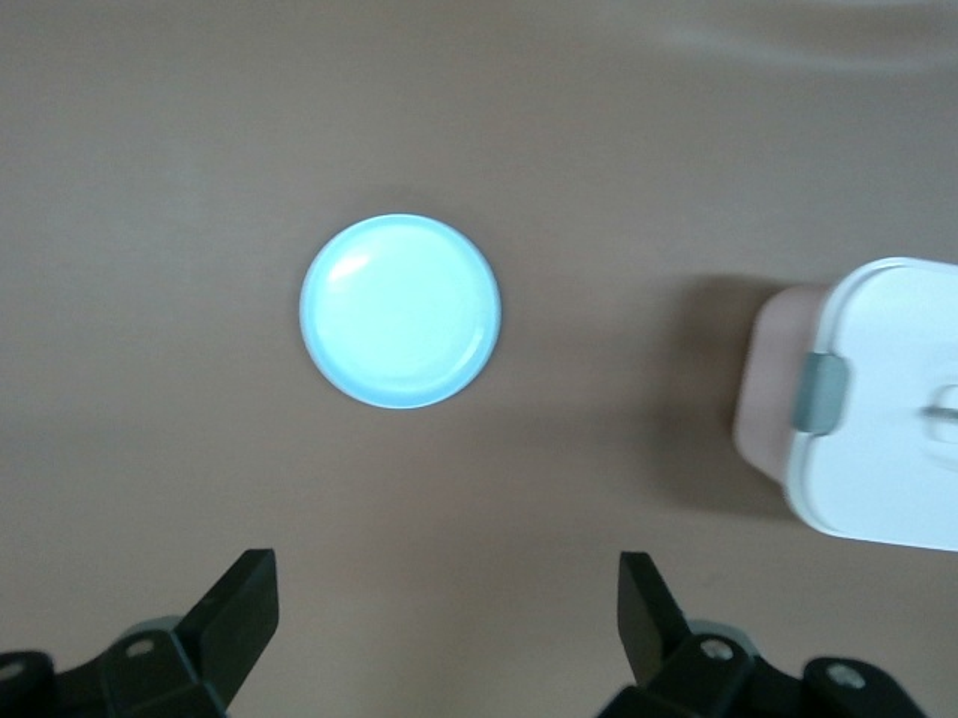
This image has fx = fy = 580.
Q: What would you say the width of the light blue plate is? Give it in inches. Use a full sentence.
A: The breadth of the light blue plate is about 7.6 inches.
